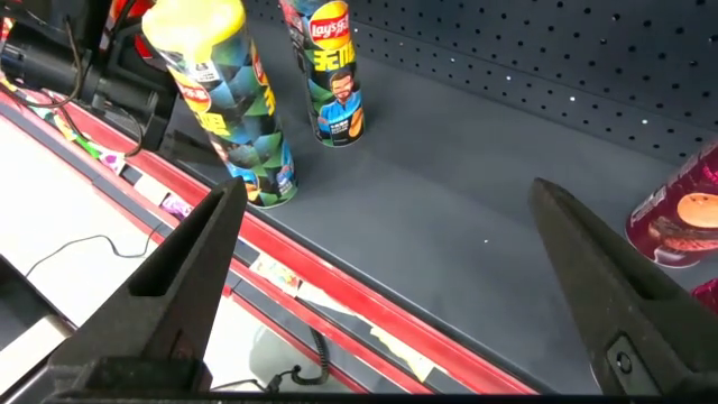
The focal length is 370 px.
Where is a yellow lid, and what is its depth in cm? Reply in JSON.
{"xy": [187, 26], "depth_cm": 22.5}
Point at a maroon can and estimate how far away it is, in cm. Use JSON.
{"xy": [671, 223], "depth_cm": 30.6}
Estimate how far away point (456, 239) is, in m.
0.368
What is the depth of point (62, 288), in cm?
141.9
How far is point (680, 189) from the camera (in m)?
0.291
